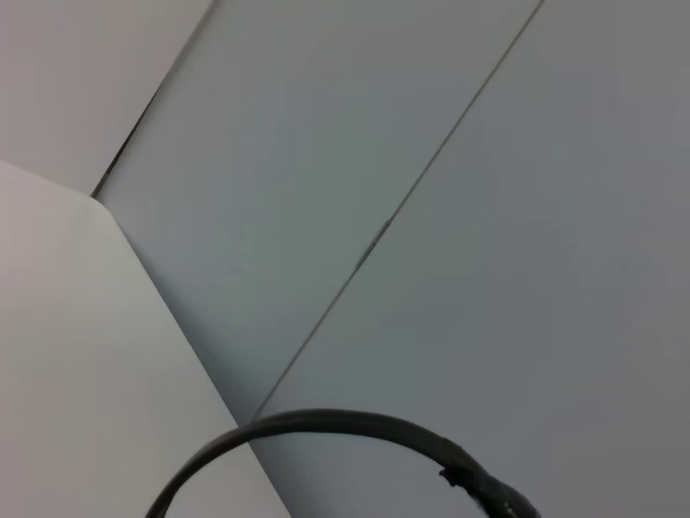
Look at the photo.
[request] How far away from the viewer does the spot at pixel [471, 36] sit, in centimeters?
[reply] I'd estimate 50.9 cm.
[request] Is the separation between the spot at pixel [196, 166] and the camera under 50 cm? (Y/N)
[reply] N
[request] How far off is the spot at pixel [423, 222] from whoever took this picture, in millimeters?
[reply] Somewhere near 490 mm.
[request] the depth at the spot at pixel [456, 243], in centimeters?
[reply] Roughly 46.6 cm from the viewpoint.
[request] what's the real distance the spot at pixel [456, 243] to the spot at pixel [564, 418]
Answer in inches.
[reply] About 5.6 in.
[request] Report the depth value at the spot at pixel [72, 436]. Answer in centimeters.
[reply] Roughly 39.0 cm from the viewpoint.
